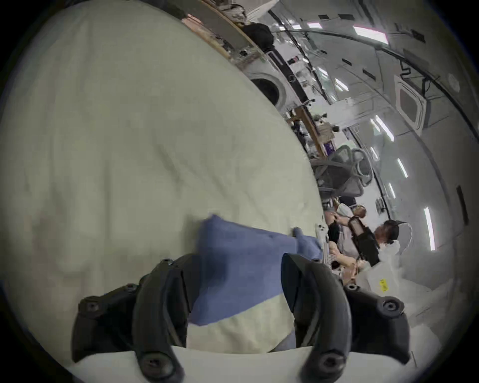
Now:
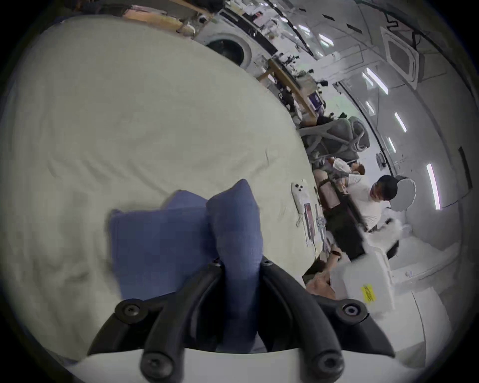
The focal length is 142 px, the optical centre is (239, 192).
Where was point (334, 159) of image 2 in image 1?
[339, 204]
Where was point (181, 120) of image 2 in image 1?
[266, 162]
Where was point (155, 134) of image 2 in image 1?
[257, 170]
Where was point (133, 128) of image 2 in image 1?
[245, 160]
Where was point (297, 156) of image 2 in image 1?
[316, 199]
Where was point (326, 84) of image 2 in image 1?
[337, 129]
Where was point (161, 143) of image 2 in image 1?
[261, 179]
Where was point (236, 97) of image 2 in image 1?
[284, 144]
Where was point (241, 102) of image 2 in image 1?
[287, 149]
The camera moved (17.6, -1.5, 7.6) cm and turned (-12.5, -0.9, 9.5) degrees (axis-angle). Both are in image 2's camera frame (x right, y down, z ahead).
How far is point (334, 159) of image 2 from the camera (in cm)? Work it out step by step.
Same point in image 1: (339, 204)
Lens distortion: too large to triangulate
Depth ≈ 173.5 cm
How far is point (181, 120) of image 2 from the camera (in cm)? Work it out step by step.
Same point in image 1: (266, 162)
Lens distortion: too large to triangulate
Depth ≈ 25.5 cm
